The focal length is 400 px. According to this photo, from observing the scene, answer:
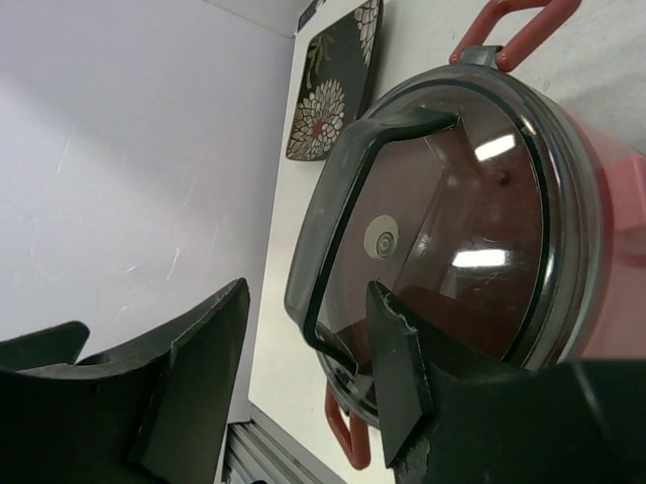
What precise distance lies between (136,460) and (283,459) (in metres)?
0.534

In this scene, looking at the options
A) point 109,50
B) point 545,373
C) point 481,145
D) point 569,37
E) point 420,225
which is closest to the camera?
point 545,373

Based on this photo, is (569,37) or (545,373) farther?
(569,37)

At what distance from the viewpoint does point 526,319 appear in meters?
0.114

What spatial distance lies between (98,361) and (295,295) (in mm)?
82

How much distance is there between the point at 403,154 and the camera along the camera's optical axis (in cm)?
15.6

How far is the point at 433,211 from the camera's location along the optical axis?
156 mm

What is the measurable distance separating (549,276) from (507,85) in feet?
0.206

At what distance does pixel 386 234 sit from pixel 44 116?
63.5cm

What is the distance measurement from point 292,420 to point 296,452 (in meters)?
0.038

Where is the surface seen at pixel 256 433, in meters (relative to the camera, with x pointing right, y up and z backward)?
(-0.107, -0.299, -0.636)

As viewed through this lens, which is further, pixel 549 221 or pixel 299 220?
pixel 299 220

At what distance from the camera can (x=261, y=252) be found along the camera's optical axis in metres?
0.741

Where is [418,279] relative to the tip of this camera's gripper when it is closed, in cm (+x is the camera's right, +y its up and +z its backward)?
(4.4, 0.4, -0.9)

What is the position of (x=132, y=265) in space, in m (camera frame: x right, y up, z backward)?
(-0.306, -0.028, -0.631)

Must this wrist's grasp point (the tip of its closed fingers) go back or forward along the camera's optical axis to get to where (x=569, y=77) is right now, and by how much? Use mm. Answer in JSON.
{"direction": "forward", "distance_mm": 112}

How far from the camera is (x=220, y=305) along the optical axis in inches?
4.55

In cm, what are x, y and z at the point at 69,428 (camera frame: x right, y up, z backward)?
(-3.3, -2.3, -5.1)

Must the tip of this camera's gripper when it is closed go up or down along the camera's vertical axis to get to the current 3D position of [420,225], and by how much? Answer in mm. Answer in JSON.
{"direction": "up", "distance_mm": 26}

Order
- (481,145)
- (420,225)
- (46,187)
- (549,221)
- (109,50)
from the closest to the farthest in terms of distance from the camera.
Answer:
(549,221), (481,145), (420,225), (46,187), (109,50)

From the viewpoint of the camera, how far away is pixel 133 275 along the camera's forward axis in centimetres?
63.1

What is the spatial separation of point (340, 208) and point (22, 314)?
0.616 meters

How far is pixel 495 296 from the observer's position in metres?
0.131

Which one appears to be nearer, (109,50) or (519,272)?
(519,272)

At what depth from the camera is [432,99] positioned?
0.153 m

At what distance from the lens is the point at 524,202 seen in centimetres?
12.1

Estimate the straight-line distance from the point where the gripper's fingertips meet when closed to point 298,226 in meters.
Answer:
0.453
